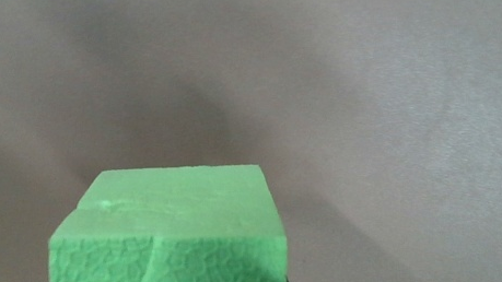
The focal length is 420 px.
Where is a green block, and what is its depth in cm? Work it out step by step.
Pixel: (167, 257)
Edge pixels: (49, 269), (285, 269)
Apparent size = 285 - 49 = 236 px
Real size ~ 6.1 cm
Distance from the camera = focal length * real size / apparent size = 420 * 6.1 / 236 = 10.9 cm
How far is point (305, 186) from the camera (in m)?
0.221
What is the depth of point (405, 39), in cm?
20.1
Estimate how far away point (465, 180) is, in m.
0.203
